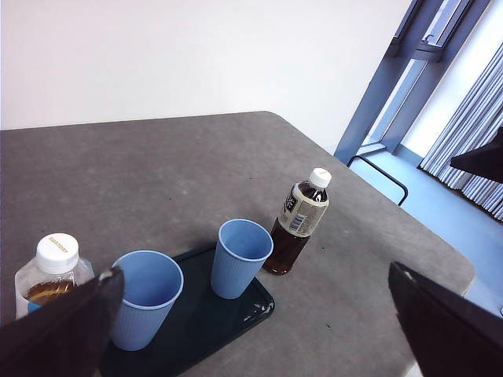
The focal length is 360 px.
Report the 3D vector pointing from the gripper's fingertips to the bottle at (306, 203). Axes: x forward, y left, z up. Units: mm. [429, -76, 7]
